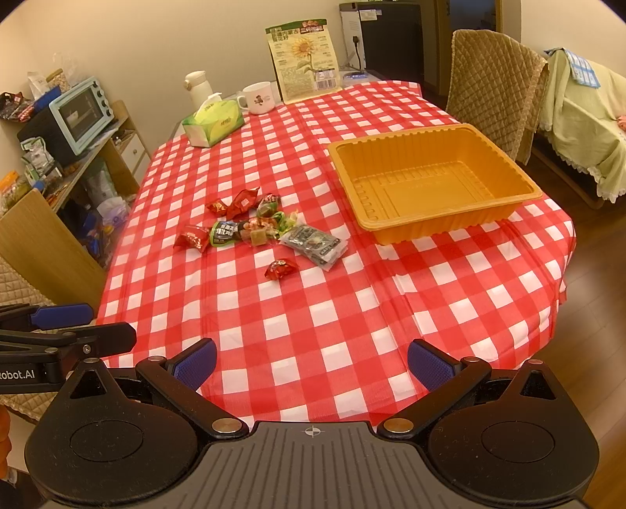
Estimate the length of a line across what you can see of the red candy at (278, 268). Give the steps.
Actual span ≈ 4.2 cm
Edge pixels: (265, 275), (294, 262)
Span in pixels = √((294 − 265)² + (275 − 262)²) = 32 px
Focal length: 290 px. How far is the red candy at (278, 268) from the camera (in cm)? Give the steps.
Depth = focal length × actual span ÷ span in pixels = 290 × 4.2 ÷ 32 = 38.1 cm
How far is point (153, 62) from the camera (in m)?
1.045
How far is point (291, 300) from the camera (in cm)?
35.5
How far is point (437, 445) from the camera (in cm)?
4.8
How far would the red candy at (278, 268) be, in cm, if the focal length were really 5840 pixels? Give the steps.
Depth = focal length × actual span ÷ span in pixels = 5840 × 4.2 ÷ 32 = 766.5 cm
